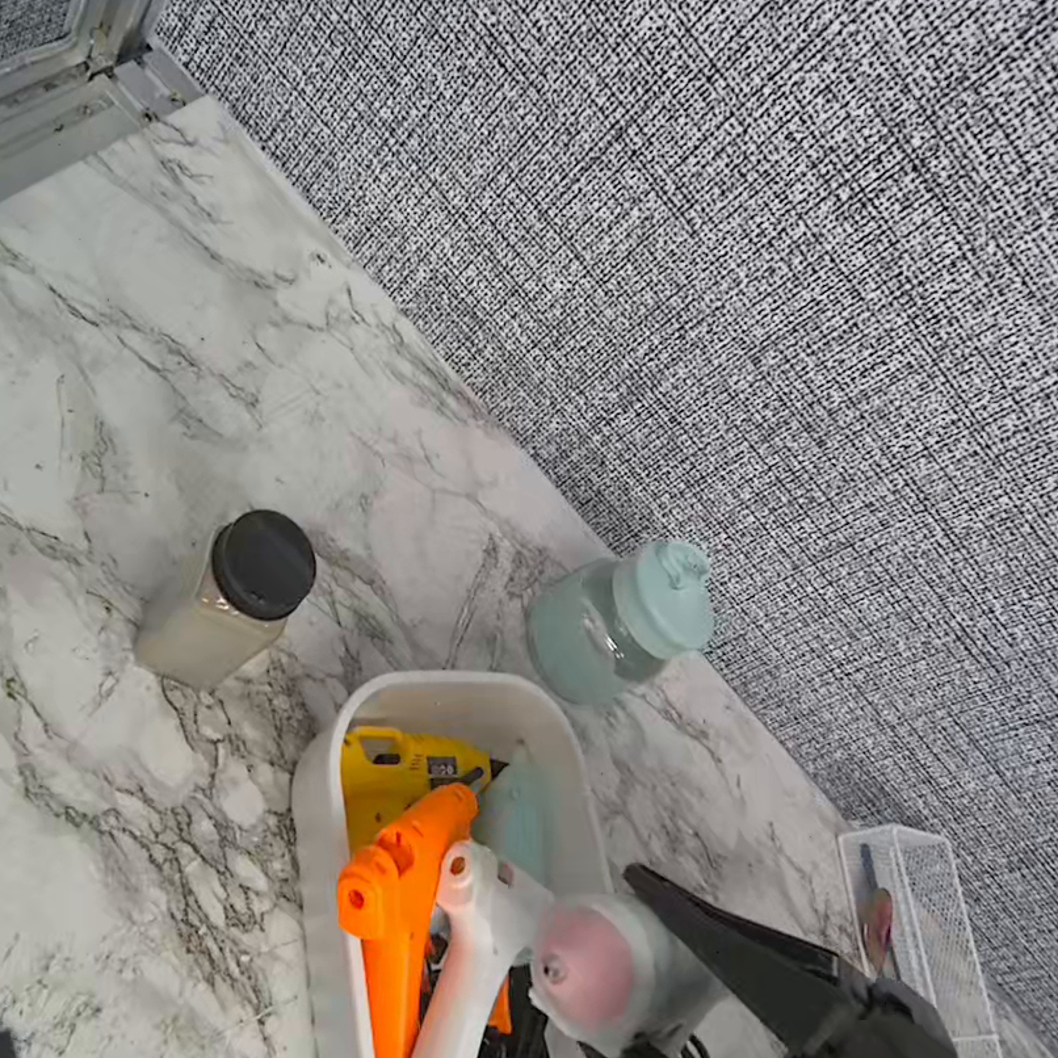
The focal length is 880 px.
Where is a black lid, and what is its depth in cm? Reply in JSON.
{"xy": [260, 550], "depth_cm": 36.6}
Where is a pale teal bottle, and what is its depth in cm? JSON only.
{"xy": [618, 616], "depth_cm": 52.6}
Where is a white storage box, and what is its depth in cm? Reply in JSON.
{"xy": [487, 708], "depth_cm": 48.6}
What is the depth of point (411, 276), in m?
0.638
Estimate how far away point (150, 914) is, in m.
0.392
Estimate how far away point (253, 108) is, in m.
0.612
